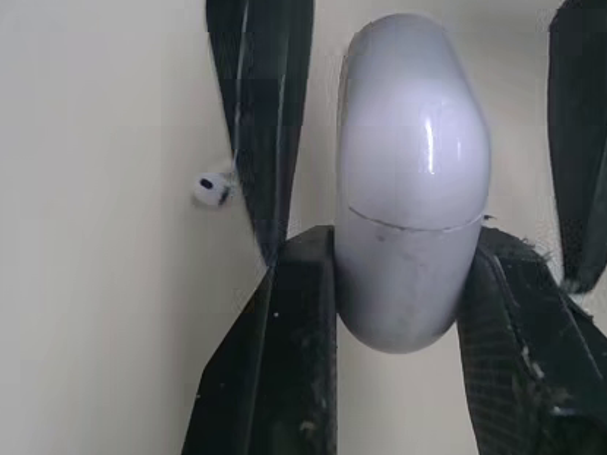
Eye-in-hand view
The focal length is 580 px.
Q1. Roughly how long would you say the white earbud case is?
A1. 0.05m.

Q2. gripper aperture needed for the white earbud case?
A2. 0.02m.

Q3. Tell me how far into the scene the white earbud case sits, measured from the camera.
A3. 0.07m.

